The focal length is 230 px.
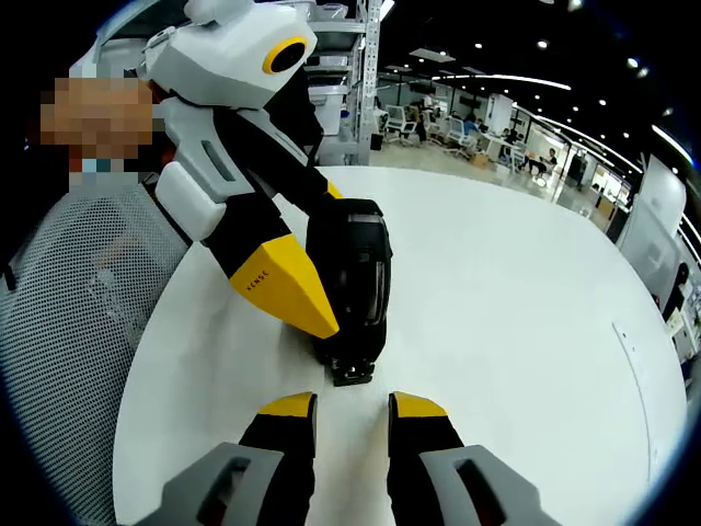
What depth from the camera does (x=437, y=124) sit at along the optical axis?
3604 mm

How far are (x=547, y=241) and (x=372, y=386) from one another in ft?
1.30

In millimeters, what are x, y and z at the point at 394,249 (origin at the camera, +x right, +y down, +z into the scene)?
(44, -32, 240)

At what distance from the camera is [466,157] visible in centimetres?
348.9

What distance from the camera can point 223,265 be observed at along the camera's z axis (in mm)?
83

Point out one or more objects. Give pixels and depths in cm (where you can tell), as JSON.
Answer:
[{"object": "case", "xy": [353, 269], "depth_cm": 10.8}, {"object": "grey mesh chair", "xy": [67, 330]}]

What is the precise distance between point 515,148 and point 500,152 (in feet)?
1.22

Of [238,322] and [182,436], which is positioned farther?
[238,322]

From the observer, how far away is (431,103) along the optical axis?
3626 millimetres

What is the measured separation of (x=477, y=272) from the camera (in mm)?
224

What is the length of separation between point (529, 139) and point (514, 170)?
101.8 centimetres

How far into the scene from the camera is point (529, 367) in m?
0.14

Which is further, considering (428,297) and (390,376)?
(428,297)

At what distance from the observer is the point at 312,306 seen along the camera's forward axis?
3.56 inches

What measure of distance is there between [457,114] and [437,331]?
549.3 cm

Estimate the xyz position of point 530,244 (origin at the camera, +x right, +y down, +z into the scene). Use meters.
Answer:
(0.279, -0.055, 0.284)

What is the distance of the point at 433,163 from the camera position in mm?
3016

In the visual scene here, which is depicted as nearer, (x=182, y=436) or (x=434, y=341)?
(x=182, y=436)
